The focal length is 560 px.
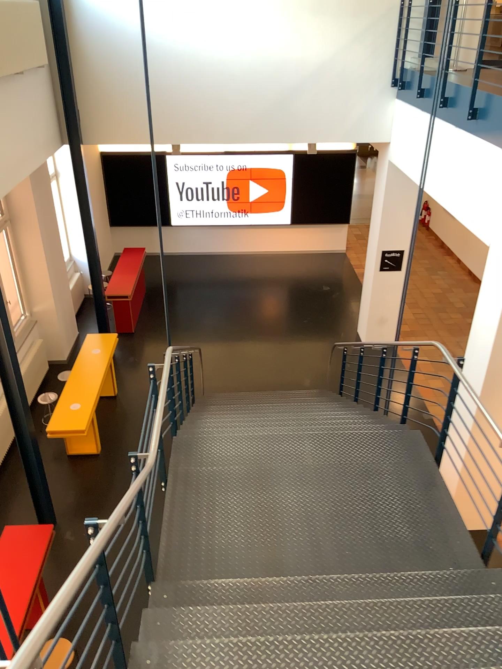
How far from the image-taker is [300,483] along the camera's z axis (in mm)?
4277

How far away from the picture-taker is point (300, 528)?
388 centimetres

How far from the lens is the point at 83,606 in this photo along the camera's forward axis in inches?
80.6

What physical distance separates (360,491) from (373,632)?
148 cm

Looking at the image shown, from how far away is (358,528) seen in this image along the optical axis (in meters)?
3.89

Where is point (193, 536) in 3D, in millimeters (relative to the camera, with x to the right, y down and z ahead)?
(-387, 1429, 3805)

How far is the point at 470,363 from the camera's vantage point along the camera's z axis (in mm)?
3717

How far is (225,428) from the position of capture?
16.1ft

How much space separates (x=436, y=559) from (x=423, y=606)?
0.62 metres

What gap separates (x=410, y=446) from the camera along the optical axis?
15.2 feet

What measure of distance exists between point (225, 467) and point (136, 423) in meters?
1.08

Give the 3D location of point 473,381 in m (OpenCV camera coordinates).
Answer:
(1.47, 0.36, 3.65)

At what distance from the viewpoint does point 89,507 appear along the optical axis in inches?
94.3

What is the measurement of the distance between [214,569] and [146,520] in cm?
57

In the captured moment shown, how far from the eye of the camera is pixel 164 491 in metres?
4.19

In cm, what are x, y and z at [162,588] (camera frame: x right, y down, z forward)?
(-51, 152, 324)
